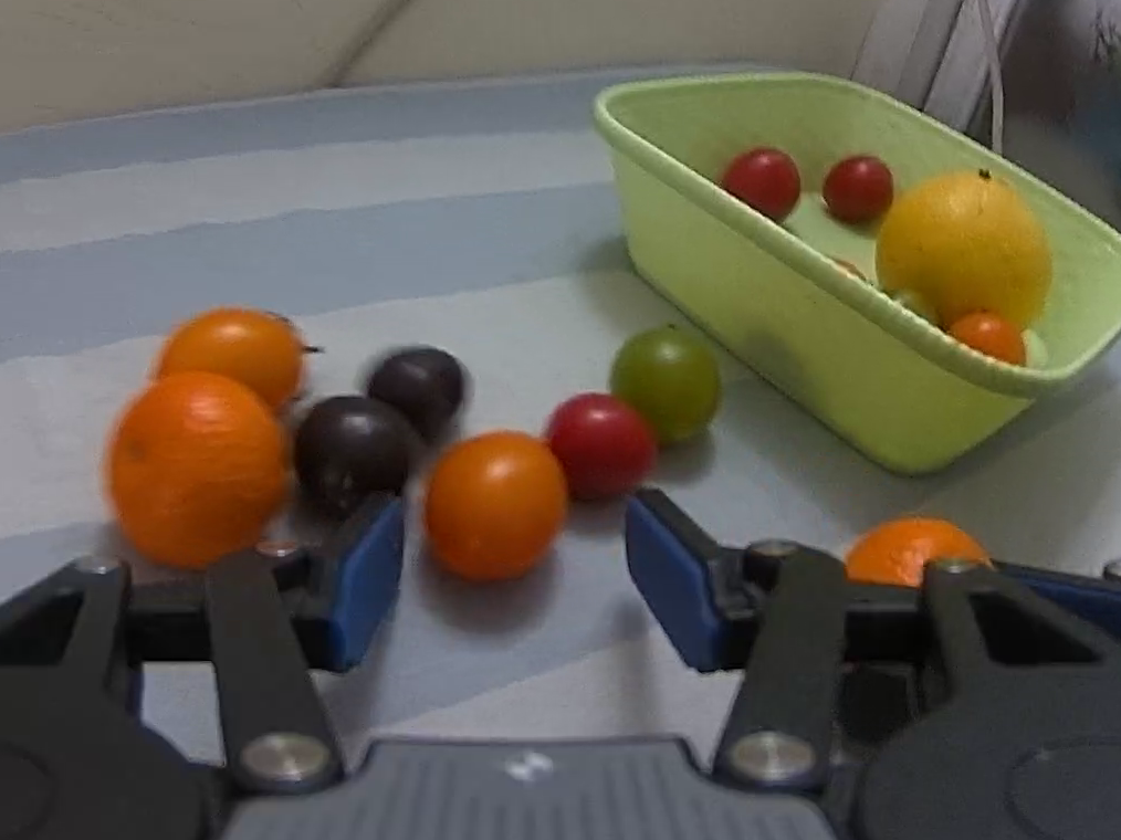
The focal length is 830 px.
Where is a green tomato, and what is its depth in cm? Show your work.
Location: (663, 369)
Opposite edges: (630, 339), (710, 420)
Apparent size = sqrt((710 - 630)**2 + (420 - 339)**2) = 114 px
Physical size ~ 2.8 cm
Distance = focal length * physical size / apparent size = 830 * 2.8 / 114 = 20.4 cm
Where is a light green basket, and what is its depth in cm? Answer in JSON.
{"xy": [872, 369], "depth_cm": 19.3}
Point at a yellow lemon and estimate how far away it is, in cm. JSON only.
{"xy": [959, 240], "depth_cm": 23.4}
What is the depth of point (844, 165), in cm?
32.0
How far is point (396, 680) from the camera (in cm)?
14.2
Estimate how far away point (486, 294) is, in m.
0.25
